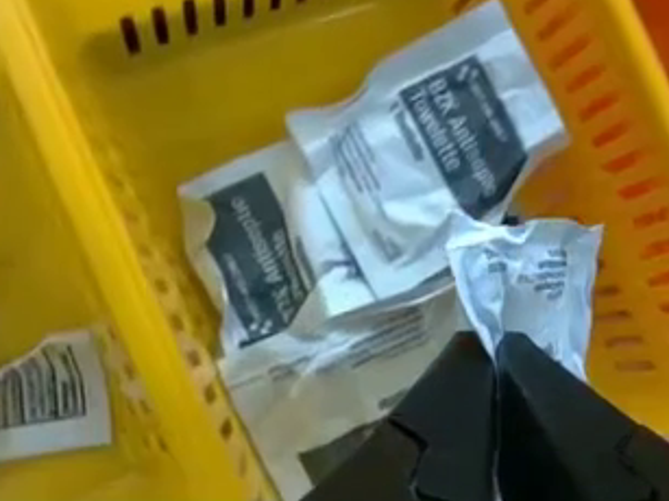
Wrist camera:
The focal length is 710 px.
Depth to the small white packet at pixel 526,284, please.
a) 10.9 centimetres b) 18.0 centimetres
a)
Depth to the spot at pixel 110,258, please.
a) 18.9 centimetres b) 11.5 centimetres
b)
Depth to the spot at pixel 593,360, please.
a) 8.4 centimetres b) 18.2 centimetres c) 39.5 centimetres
b)
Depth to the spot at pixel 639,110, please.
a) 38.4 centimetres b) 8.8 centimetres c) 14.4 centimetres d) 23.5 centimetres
c)
